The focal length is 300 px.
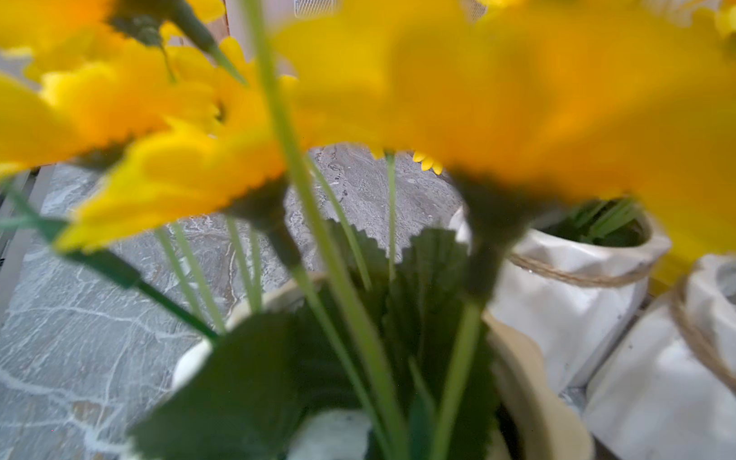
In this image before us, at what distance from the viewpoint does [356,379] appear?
0.063 metres

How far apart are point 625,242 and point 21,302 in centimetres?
32.8

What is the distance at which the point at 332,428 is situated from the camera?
0.063m

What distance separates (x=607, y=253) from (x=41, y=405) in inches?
9.92

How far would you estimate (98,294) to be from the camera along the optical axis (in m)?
0.192

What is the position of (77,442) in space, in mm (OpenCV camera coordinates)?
(-124, 84, 131)

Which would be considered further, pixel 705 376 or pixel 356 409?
pixel 705 376

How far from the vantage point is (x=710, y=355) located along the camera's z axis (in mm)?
94

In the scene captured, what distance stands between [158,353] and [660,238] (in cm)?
24.0

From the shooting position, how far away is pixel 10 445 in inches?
5.08

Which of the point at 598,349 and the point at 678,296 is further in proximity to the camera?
the point at 598,349

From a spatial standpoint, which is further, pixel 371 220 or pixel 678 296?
pixel 371 220

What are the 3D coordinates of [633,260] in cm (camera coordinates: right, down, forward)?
(10.1, 1.1, 11.6)

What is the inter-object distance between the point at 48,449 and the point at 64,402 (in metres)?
0.019

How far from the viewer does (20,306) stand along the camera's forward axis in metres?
0.182

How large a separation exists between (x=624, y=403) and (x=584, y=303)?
36 millimetres

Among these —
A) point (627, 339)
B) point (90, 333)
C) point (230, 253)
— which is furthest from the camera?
point (230, 253)

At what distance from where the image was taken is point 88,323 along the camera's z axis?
0.176 m

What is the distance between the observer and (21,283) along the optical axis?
0.195m

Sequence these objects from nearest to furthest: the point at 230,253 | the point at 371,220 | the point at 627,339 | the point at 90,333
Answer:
the point at 627,339 → the point at 90,333 → the point at 230,253 → the point at 371,220

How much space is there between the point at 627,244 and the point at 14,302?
331 millimetres

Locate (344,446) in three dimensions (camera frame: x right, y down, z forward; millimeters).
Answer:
(-5, 39, 61)

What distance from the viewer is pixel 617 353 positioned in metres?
0.129
